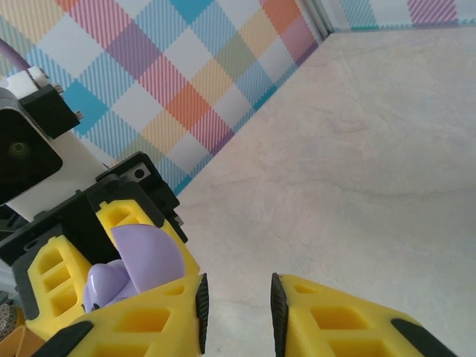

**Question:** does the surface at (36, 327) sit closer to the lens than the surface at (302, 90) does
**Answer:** yes

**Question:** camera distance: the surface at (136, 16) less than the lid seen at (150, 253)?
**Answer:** no

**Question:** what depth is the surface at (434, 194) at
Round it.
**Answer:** ~0.36 m

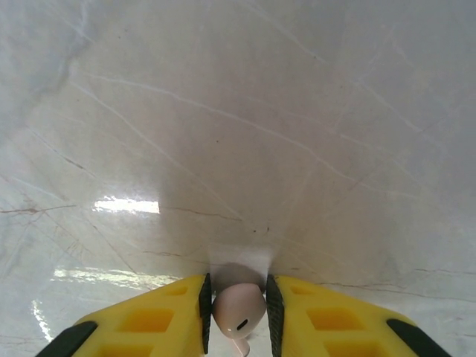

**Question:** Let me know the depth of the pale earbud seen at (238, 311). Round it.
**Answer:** ~0.09 m

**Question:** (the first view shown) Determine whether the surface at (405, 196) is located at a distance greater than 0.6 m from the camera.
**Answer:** no

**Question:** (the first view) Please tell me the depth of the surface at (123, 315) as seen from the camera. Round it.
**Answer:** ~0.07 m

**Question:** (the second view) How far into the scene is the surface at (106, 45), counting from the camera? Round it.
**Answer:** ~0.06 m

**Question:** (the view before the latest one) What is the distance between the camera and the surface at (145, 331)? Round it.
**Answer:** ~0.07 m

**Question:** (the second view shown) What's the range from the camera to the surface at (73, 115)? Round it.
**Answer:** ~0.07 m

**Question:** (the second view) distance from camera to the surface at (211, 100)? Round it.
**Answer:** ~0.07 m

